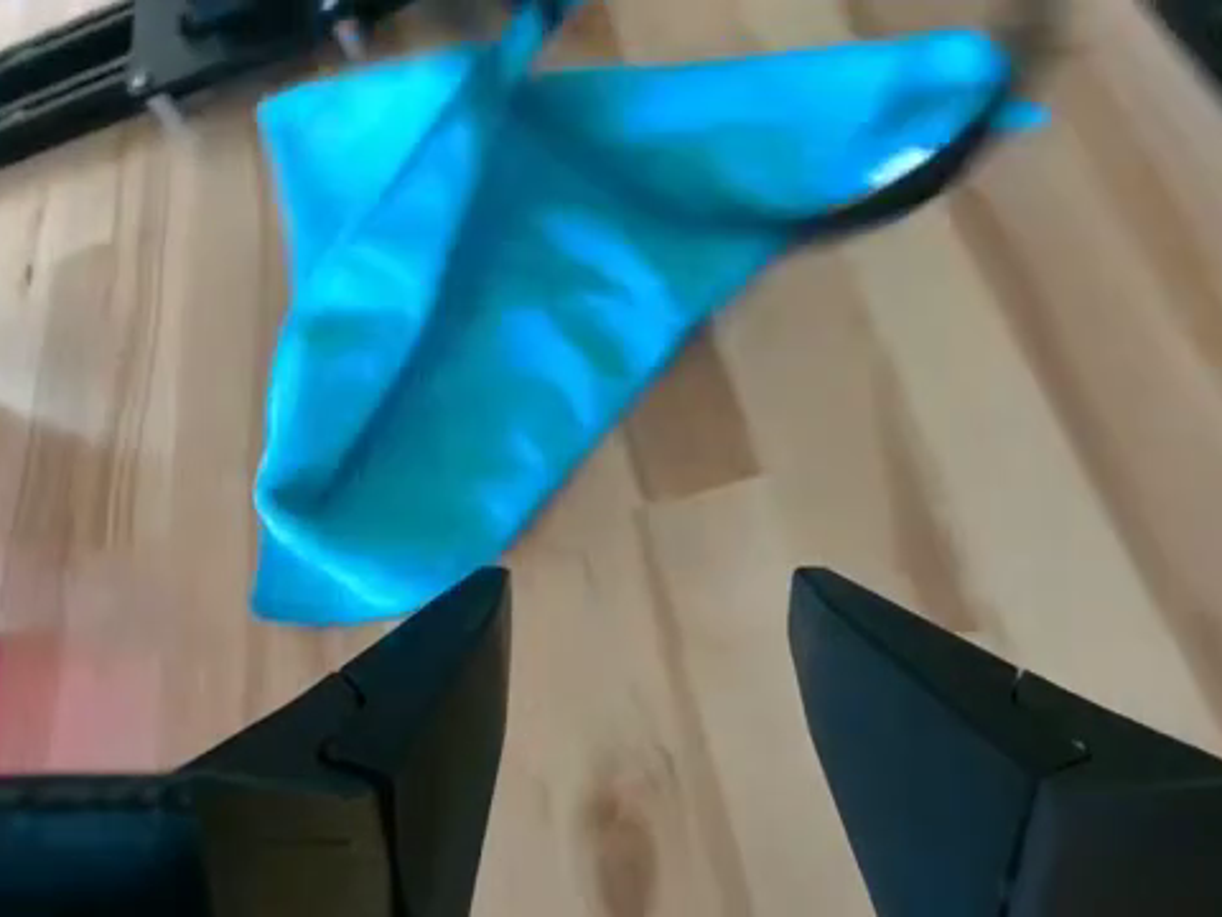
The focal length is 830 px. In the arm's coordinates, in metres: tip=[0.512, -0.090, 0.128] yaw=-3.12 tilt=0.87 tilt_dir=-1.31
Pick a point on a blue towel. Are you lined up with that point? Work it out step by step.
Blue towel: pixel (535, 217)
Going straight down, the gripper lands at: (764, 759)
Offset right in the picture ≈ -0.066 m
Offset up in the picture ≈ 0.202 m
Picture right, in the arm's axes = (cos(yaw), sin(yaw)) = (cos(-3.12), sin(-3.12)) = (-1.000, -0.022)
Picture up, in the arm's axes = (-sin(yaw), cos(yaw)) = (0.022, -1.000)
Move = offset right × picture right + offset up × picture up = -0.066 × (-1.000, -0.022) + 0.202 × (0.022, -1.000) = (0.070, -0.201) m
Goal = tip + move = (0.512, -0.090) + (0.070, -0.201) = (0.582, -0.291) m
Length of the move = √(0.070² + (-0.201)²) = 0.213 m
Lined up (within 0.02 m)? 0.213 ≥ 0.02, so no
